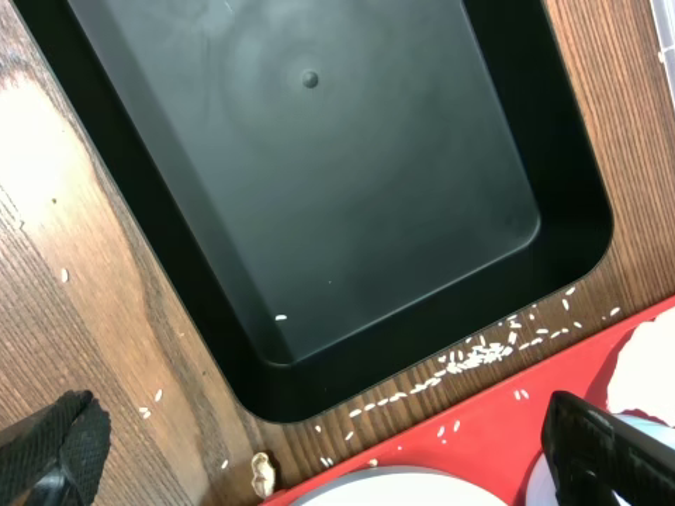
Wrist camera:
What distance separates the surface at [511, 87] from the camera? 221 mm
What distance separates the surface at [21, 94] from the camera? 199 mm
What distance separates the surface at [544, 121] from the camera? 213 mm
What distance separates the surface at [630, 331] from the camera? 261 mm
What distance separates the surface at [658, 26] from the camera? 240 mm
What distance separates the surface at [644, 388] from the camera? 262 mm
